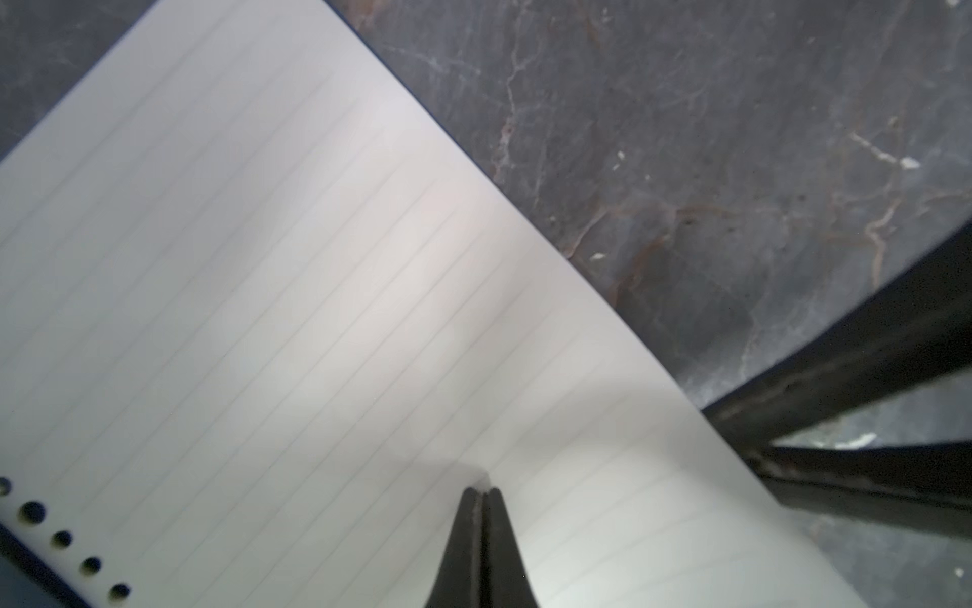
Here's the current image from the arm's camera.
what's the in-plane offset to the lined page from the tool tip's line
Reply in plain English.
4.9 cm to the left and 3.9 cm up in the tool frame.

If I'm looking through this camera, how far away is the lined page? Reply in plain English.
The camera is 9.1 cm from the lined page.

